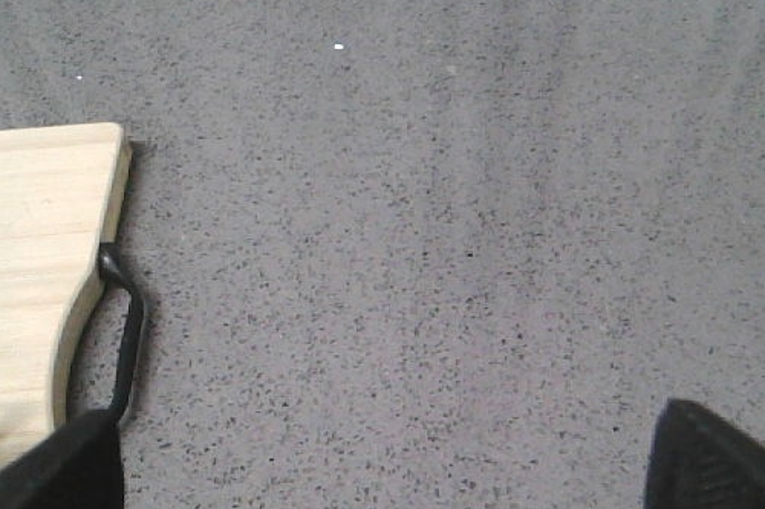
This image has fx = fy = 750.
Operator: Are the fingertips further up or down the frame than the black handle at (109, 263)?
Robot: Down.
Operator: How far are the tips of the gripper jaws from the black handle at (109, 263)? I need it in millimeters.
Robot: 251 mm.
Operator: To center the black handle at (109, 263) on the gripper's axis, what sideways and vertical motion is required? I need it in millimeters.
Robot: Left: 124 mm and down: 49 mm.
